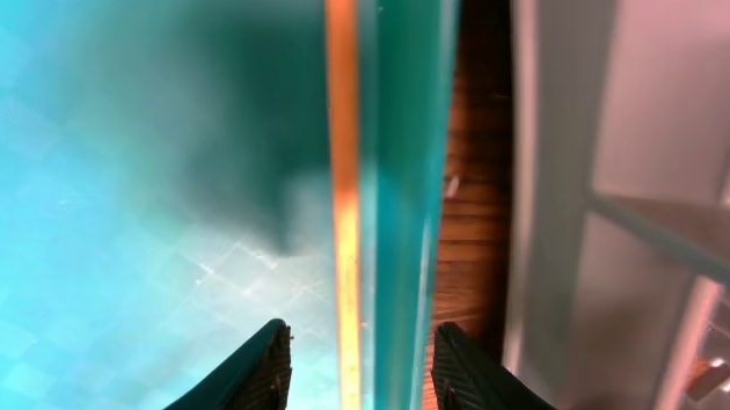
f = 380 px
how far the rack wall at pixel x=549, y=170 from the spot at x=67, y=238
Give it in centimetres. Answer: Straight line: 13.8 cm.
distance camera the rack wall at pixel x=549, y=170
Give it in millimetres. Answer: Roughly 111 mm from the viewpoint.
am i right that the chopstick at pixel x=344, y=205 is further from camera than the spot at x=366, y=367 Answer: no
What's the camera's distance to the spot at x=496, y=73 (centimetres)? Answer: Close to 10.3 cm.
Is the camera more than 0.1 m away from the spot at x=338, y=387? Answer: yes
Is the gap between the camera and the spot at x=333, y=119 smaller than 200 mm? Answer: yes
